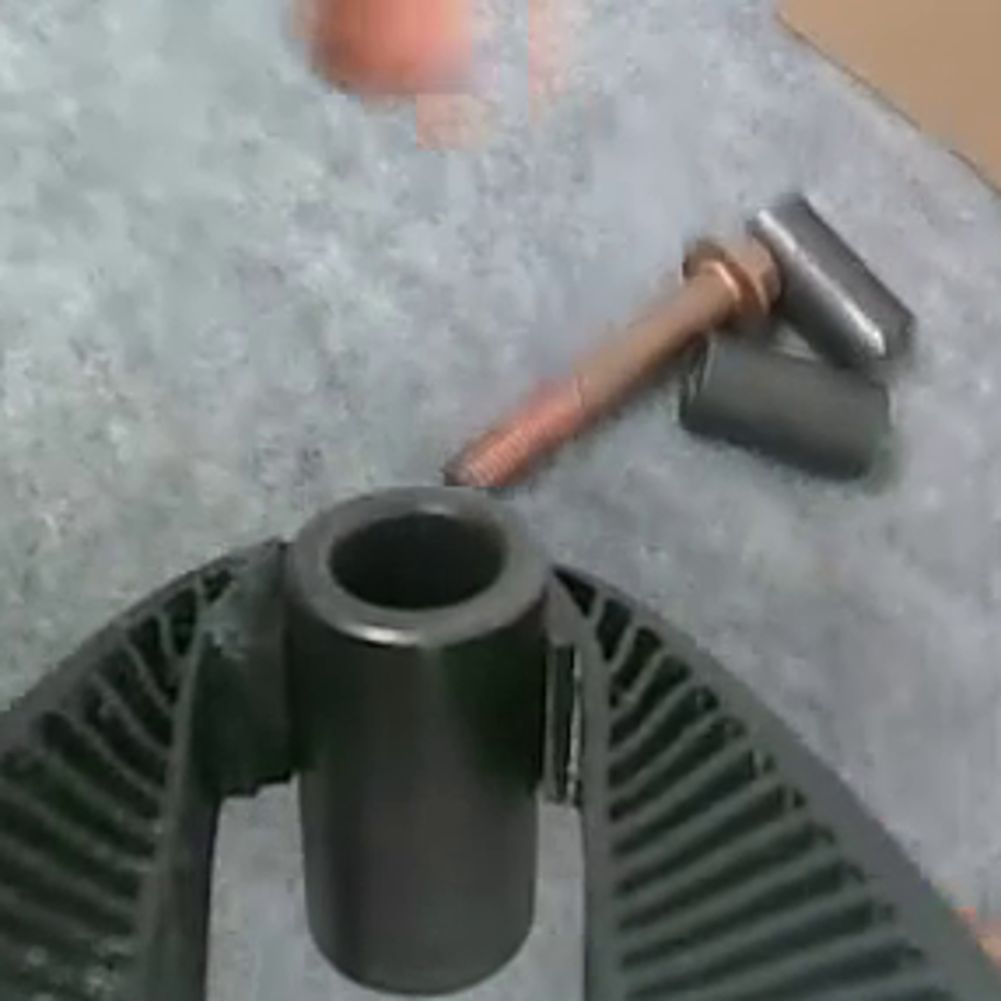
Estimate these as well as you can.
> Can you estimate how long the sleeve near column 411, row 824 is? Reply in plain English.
Measured end to end, the sleeve near column 411, row 824 is approximately 4.2 centimetres.
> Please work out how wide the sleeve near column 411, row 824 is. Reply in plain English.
From the image, the width of the sleeve near column 411, row 824 is estimated at 1.9 centimetres.
